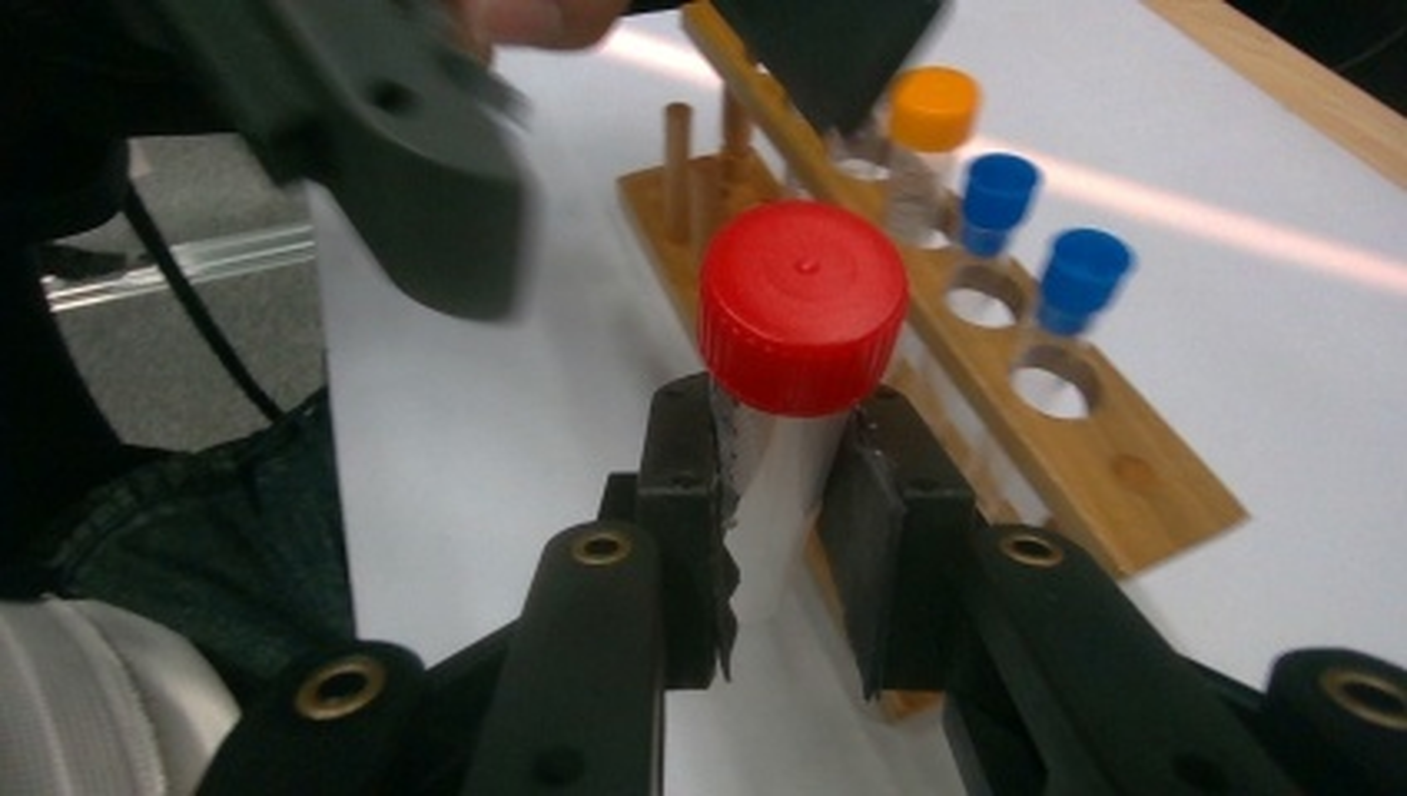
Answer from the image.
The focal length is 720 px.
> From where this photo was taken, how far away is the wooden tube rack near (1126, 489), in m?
about 0.156 metres
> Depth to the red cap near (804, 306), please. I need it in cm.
about 5.8 centimetres
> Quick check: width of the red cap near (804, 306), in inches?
about 0.7 inches
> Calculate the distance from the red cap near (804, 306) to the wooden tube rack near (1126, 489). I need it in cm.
about 13.2 centimetres
